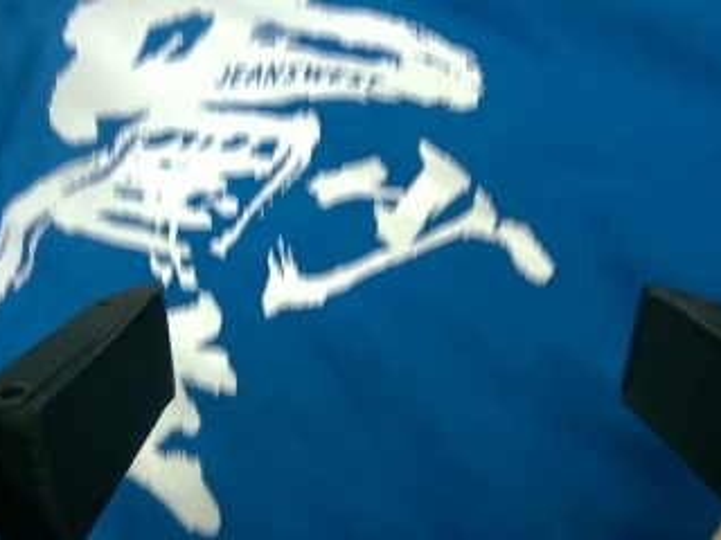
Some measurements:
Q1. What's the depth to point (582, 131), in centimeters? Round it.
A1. 14 cm.

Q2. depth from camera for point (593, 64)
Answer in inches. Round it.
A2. 6 in.

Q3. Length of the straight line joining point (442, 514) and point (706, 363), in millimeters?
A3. 61 mm.

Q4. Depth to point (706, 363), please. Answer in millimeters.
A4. 72 mm.

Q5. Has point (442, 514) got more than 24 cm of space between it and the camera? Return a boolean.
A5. False

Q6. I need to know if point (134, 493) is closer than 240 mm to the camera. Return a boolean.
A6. True

